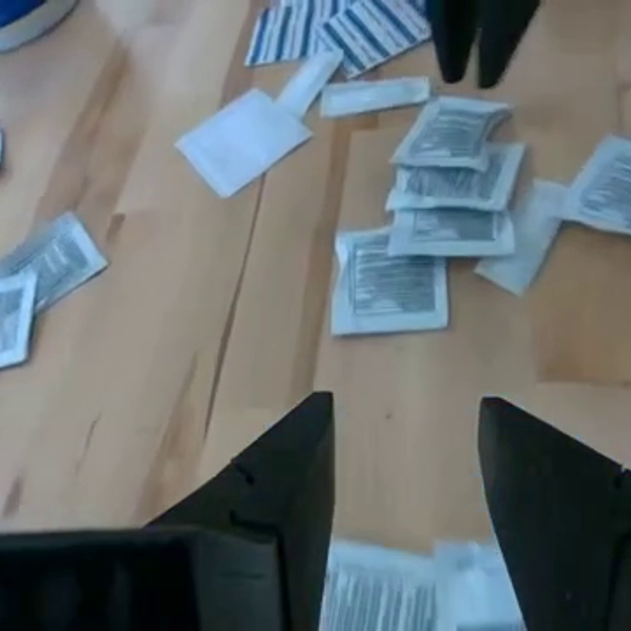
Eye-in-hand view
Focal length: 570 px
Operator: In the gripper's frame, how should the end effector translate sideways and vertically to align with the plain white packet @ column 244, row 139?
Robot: Left by 7.5 cm and up by 4.2 cm.
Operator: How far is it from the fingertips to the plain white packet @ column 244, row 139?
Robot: 24.8 cm.
